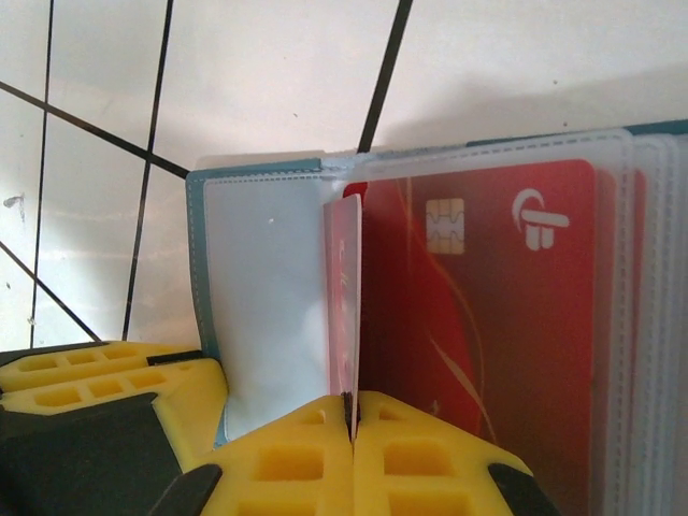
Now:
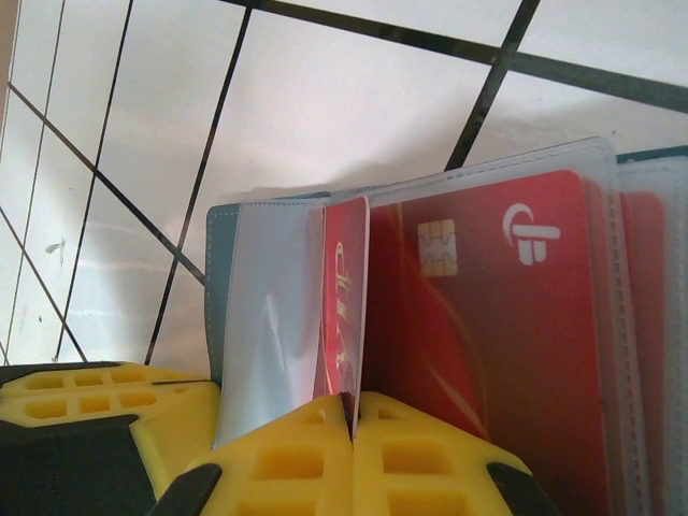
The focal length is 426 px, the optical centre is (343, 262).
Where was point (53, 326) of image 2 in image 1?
[24, 288]
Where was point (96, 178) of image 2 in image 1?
[48, 115]
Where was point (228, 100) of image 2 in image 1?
out of view
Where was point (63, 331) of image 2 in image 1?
[36, 288]
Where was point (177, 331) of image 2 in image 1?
[160, 237]
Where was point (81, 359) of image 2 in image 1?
[60, 309]
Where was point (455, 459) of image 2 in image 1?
on the gripper
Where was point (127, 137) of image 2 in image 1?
[76, 59]
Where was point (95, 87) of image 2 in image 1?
[30, 18]
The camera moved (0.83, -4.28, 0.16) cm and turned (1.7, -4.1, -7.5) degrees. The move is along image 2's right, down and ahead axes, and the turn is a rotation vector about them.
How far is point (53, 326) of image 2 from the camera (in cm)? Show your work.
In image 1: (24, 288)
Lens distortion: small
With the camera's turn undone = (24, 288) rotated by (-1.7, 4.1, 7.5) degrees = (68, 261)
Disparity in y = 261 − 326 = -65 px
Pixels from centre = 261 − 262 = -1 px
Depth = (focal length × move down − pixels from centre × move ahead) ÷ disparity = (426 × (-4.28) − (-1) × 0.16) ÷ (-65) = (-1823.28 − (-0.16)) ÷ (-65) = -1823.12 ÷ (-65) = 28.0 cm
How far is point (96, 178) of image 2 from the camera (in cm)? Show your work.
In image 1: (48, 115)
Lens distortion: small
With the camera's turn undone = (48, 115) rotated by (-1.7, 4.1, 7.5) degrees = (113, 102)
Disparity in y = 102 − 178 = -76 px
Pixels from centre = 102 − 262 = -160 px
Depth = (focal length × move down − pixels from centre × move ahead) ÷ disparity = (426 × (-4.28) − (-160) × 0.16) ÷ (-76) = (-1823.28 − (-25.6)) ÷ (-76) = -1797.68 ÷ (-76) = 23.7 cm
